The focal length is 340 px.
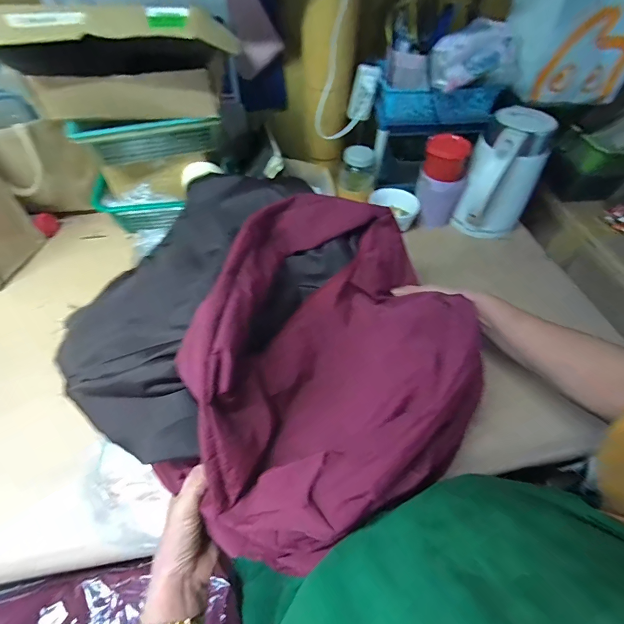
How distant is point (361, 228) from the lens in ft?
1.432

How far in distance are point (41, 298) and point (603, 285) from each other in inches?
45.76

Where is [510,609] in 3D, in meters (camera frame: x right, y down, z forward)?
(0.108, 0.161, 0.179)

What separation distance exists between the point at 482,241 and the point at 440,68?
347 millimetres

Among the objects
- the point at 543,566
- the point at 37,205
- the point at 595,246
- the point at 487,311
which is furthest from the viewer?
the point at 595,246

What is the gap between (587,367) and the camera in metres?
0.390

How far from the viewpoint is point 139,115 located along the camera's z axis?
1.872ft

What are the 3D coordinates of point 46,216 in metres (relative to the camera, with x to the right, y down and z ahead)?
(-0.562, -0.201, 0.714)

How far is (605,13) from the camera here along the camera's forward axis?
0.554m

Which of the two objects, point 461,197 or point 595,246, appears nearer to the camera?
point 461,197

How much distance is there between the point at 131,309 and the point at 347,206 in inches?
11.07

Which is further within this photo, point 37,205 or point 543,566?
point 37,205

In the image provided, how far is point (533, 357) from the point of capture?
43.2cm

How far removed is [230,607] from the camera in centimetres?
42.2

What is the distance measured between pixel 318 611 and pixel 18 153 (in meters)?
0.808

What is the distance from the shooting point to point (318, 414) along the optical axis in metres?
0.371

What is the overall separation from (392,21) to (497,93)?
24.6 centimetres

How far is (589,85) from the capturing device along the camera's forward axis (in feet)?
2.359

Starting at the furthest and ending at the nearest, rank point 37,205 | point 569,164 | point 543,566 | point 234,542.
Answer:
point 569,164, point 37,205, point 234,542, point 543,566

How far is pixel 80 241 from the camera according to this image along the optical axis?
0.702 meters

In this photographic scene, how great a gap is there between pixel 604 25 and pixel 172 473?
3.066 ft

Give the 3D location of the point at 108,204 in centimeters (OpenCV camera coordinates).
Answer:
(-40.7, -21.5, 67.5)

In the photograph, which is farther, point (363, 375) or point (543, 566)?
point (363, 375)
